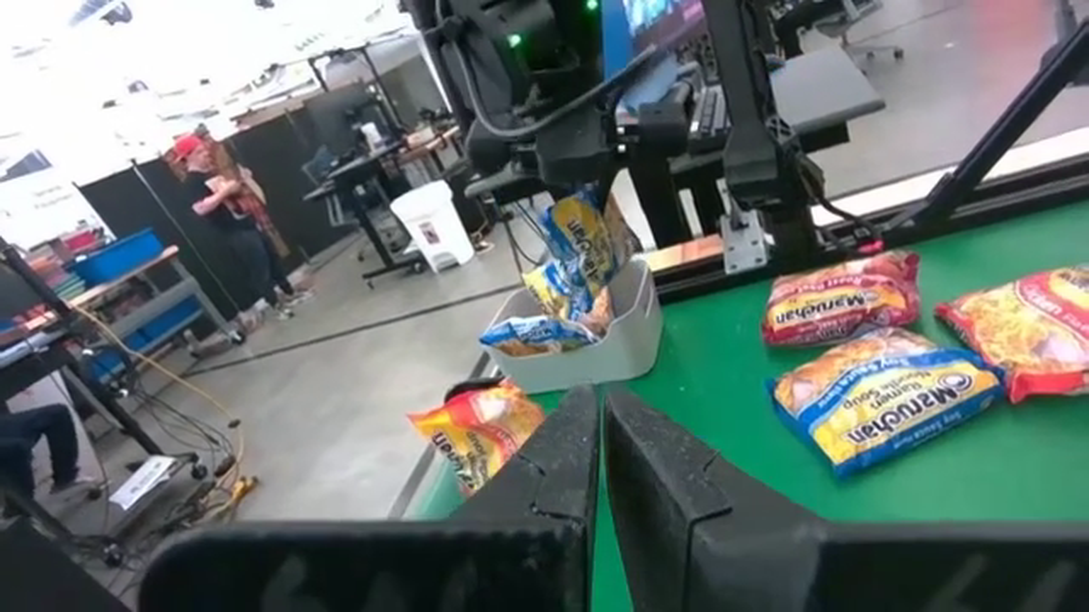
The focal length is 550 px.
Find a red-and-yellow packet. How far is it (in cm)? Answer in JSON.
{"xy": [478, 427], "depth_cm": 45.8}
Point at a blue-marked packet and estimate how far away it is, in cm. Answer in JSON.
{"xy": [890, 390], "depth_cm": 40.1}
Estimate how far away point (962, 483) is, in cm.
34.9
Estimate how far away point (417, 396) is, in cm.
272.0
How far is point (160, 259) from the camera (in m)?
4.242
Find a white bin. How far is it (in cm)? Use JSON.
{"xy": [426, 211], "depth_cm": 400.8}
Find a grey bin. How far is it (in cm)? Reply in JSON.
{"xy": [615, 359], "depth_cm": 58.3}
